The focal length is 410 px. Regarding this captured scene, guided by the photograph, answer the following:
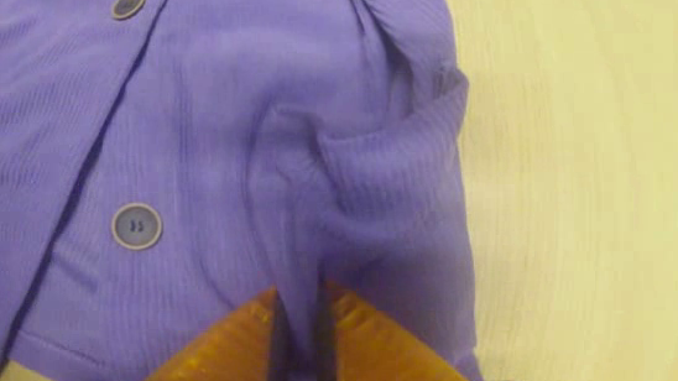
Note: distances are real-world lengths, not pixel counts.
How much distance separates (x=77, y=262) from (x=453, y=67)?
18.0 centimetres

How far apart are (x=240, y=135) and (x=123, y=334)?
10.4cm

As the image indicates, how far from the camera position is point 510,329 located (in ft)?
0.452

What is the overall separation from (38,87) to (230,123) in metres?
0.109

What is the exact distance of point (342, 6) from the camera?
16.7cm

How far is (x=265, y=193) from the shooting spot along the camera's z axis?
0.477 ft

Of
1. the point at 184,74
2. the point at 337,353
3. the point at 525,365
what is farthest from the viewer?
the point at 184,74

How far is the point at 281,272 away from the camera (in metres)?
0.141

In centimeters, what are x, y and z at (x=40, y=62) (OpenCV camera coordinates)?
(-15.8, -7.1, 15.6)

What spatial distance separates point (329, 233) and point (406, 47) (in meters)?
0.088

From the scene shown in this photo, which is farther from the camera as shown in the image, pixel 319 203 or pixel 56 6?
pixel 56 6

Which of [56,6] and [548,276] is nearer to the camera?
[548,276]

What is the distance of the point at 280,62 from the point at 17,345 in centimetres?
19.7

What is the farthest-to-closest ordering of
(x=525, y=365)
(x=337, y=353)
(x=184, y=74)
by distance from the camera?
(x=184, y=74) > (x=525, y=365) > (x=337, y=353)

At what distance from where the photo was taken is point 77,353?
128 mm

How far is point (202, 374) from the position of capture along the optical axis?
94 millimetres

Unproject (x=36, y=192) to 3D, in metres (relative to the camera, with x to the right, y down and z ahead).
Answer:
(-0.135, 0.007, 0.141)

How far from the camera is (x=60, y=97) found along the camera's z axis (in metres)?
0.151

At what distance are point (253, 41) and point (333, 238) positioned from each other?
10.2 cm

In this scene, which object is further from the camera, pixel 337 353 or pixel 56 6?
pixel 56 6

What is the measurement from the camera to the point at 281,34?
162 millimetres

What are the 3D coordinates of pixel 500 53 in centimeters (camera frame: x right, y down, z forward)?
(7.9, -7.0, 16.8)

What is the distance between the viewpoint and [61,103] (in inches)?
5.92
